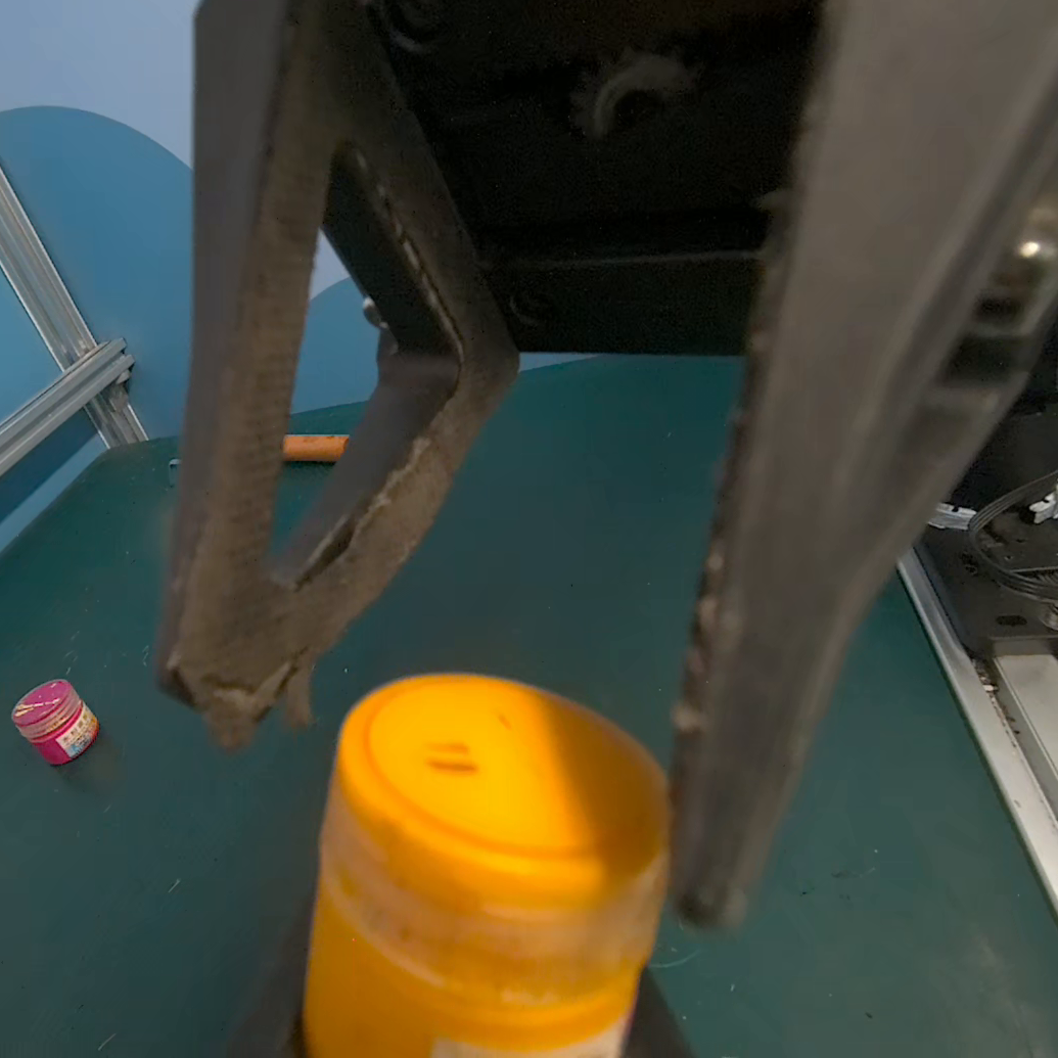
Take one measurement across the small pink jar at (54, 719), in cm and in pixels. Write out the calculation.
True size ≈ 4.2 cm
Opposite edges: (32, 691), (80, 753)
Size in the image = √((80 - 32)² + (753 - 691)²) = 78 px
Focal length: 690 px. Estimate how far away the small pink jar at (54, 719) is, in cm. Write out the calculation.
Depth = focal length · true size / size in the image = 690 · 4.2 / 78 = 37.2 cm
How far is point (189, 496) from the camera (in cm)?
8.6
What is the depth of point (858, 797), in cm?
26.2
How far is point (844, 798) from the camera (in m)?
0.26
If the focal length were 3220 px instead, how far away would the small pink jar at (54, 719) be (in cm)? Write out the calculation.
Depth = focal length · true size / size in the image = 3220 · 4.2 / 78 = 173.4 cm
